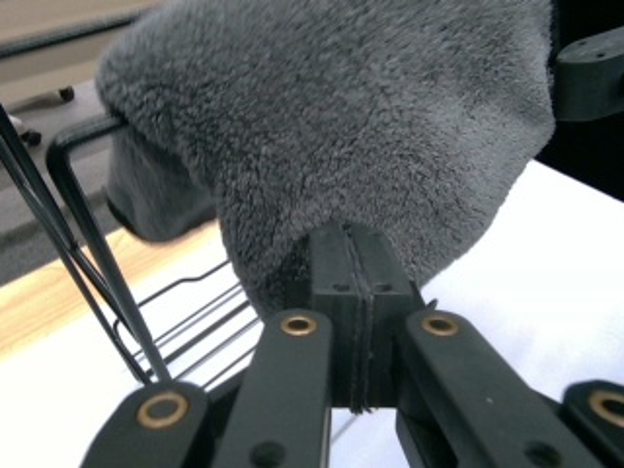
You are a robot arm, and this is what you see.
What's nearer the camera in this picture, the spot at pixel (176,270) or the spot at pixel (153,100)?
spot at pixel (153,100)
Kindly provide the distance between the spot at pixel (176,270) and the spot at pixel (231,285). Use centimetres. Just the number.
5.6
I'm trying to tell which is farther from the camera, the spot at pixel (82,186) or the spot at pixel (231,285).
spot at pixel (82,186)
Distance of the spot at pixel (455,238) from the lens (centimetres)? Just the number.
14.1
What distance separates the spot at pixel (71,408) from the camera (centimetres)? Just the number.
29.8
